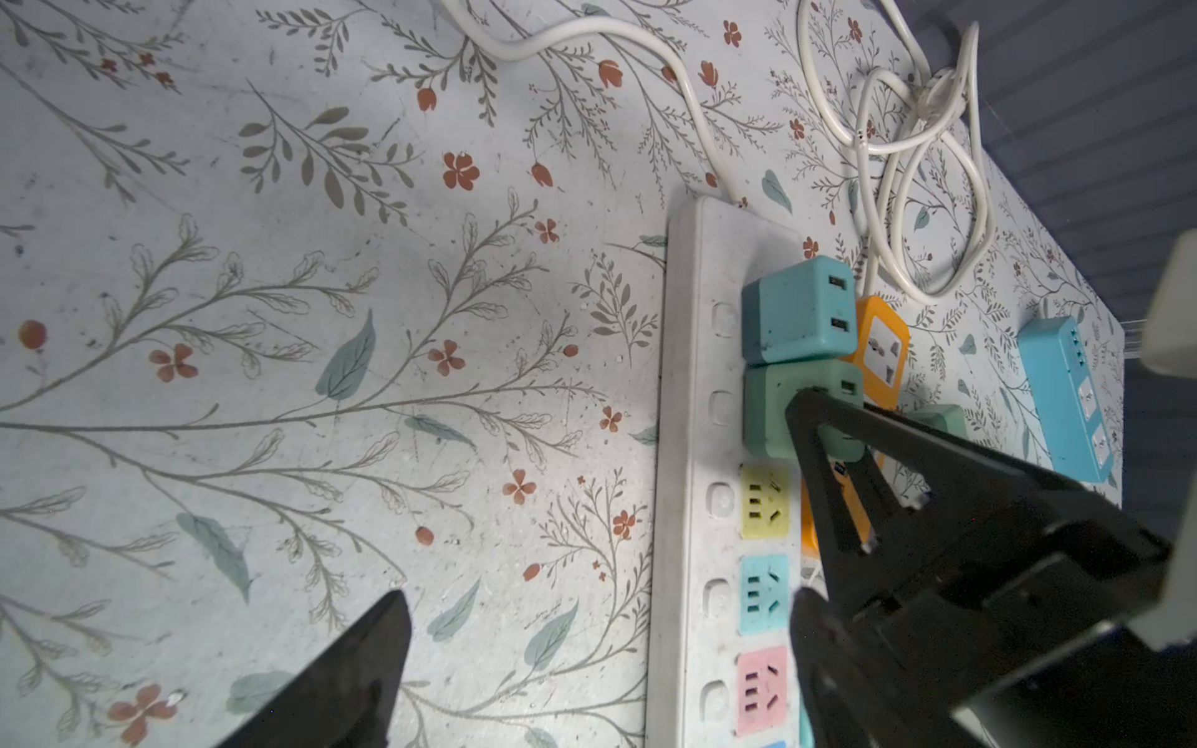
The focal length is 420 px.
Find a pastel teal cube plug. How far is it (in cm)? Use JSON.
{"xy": [800, 305], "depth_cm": 18.6}
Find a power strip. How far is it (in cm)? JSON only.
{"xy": [725, 697], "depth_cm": 19.4}
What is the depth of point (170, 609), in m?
0.136
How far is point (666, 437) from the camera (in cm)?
21.3
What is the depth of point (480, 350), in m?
0.187
